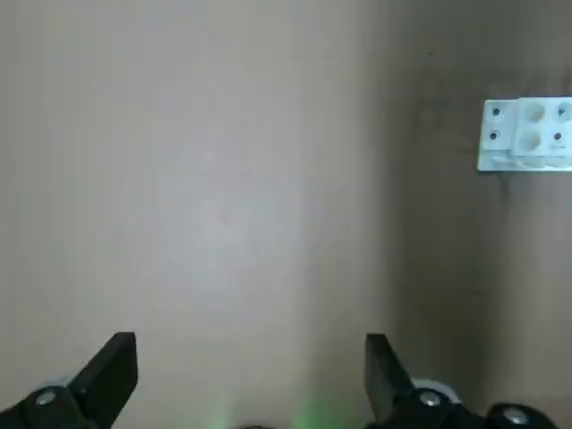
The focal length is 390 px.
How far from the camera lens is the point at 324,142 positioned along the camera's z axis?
1.901 feet

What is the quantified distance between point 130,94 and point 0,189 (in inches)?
10.99

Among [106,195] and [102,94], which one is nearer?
[102,94]

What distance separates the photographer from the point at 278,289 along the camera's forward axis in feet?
2.10

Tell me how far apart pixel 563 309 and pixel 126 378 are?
0.71 m

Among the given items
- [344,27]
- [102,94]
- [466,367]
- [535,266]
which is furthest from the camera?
[466,367]

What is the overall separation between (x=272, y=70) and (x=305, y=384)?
525 mm

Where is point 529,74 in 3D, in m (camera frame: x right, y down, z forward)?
(0.338, -0.194, 0.545)

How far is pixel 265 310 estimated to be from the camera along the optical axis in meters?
0.65

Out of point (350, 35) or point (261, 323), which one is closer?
point (350, 35)

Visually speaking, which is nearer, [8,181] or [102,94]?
[102,94]

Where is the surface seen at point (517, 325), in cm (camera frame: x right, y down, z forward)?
(37.6, 18.0, 63.9)

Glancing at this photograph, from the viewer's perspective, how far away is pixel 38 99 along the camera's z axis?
22.89 inches

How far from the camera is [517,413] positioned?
9.0 cm

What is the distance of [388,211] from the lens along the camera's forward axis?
0.60 m

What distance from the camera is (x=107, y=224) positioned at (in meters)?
0.63

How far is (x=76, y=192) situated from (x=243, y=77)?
32.7 centimetres

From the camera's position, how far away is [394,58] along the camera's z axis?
21.50 inches

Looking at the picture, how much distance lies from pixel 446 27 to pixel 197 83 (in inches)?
14.01

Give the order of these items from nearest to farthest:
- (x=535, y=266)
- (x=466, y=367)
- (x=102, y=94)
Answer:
(x=102, y=94)
(x=535, y=266)
(x=466, y=367)

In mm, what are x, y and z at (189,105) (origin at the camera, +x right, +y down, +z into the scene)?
(-143, -162, 574)

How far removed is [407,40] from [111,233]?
538mm

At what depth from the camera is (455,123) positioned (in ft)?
1.85
